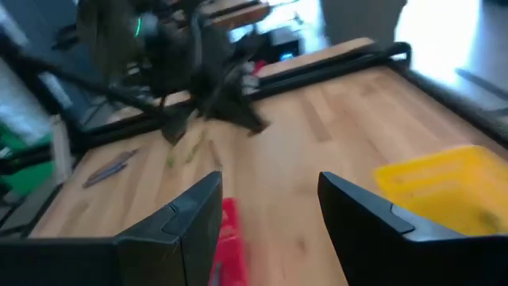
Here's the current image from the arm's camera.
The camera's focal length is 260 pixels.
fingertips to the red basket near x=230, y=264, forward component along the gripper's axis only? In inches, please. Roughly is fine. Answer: 5 inches.
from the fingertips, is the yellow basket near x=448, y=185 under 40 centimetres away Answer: Yes.
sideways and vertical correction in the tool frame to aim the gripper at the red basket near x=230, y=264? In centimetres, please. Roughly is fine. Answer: Left: 3 centimetres and down: 18 centimetres.
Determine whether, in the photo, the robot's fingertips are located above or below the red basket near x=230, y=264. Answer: Above.
